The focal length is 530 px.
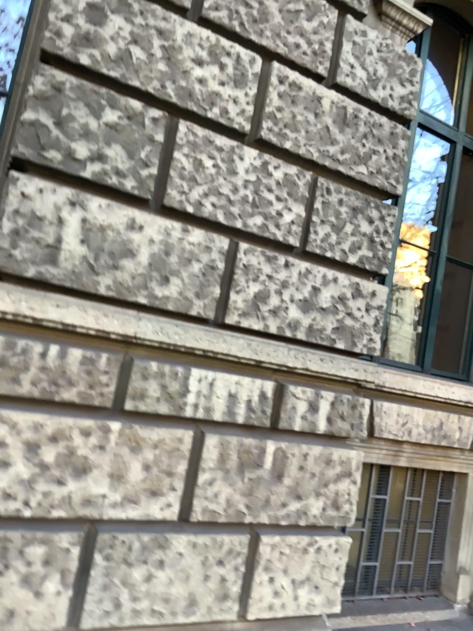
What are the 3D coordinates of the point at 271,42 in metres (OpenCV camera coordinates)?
(0.20, -1.49, 2.94)

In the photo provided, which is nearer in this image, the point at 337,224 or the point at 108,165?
the point at 108,165

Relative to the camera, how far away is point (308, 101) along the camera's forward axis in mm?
3049

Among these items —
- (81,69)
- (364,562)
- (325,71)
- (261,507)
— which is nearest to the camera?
(81,69)

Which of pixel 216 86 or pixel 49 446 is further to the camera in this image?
pixel 216 86

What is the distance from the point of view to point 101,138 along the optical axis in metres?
2.49

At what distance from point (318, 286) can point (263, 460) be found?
3.38 feet

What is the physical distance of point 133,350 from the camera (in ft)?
8.43

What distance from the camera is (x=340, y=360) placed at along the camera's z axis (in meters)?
3.15

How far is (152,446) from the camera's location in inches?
102

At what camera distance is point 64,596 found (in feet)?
7.81

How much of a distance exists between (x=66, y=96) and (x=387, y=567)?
380 centimetres

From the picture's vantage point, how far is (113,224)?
2.49 m

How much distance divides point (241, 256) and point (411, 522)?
8.68ft

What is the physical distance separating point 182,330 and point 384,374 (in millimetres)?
1479

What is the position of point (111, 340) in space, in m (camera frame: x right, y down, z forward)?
(-0.59, 0.15, 2.51)

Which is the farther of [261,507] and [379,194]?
[379,194]

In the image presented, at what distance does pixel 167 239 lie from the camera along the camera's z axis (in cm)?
263

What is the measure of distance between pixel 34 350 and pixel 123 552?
1.05 m

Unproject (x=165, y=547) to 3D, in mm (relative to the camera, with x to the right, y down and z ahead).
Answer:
(-348, 1176, 2600)

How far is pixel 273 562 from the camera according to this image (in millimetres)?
2893

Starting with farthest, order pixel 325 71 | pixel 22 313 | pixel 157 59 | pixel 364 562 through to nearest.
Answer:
1. pixel 364 562
2. pixel 325 71
3. pixel 157 59
4. pixel 22 313

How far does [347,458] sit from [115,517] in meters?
1.41
